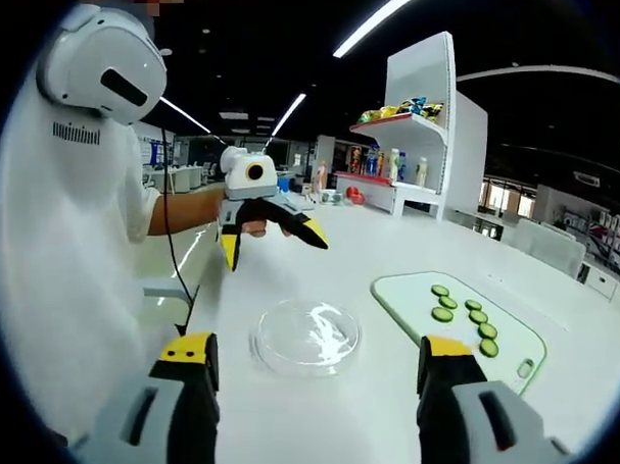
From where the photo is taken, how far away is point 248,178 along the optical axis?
294 millimetres

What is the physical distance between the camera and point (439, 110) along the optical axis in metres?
0.960

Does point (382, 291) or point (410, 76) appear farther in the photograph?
point (410, 76)

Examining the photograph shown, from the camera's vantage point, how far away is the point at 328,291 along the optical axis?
30.5 centimetres

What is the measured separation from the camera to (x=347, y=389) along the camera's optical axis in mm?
146

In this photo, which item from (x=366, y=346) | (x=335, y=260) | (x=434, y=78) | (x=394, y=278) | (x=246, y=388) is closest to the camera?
(x=246, y=388)

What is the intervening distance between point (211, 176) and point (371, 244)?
22.539 feet

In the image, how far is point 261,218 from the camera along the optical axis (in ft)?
1.114

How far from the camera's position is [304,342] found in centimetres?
20.2

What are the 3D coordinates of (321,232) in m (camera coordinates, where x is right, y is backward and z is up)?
(0.015, -0.292, 0.000)

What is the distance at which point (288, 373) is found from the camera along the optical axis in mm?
160

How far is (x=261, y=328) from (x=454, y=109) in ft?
4.649

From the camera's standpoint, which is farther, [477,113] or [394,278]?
[477,113]

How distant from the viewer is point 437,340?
0.088m

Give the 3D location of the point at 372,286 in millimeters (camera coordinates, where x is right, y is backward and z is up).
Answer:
(99, -325, -86)

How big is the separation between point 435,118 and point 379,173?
51.9cm

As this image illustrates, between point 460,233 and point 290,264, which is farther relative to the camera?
point 460,233

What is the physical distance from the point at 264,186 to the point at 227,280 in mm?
152

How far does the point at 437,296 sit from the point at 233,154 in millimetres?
389

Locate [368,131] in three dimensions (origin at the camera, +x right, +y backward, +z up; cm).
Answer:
(41.2, -139.2, 73.2)

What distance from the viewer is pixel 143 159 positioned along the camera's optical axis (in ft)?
15.565

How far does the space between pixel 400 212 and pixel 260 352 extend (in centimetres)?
98.4

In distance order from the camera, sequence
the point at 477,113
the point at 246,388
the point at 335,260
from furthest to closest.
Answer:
the point at 477,113 → the point at 335,260 → the point at 246,388
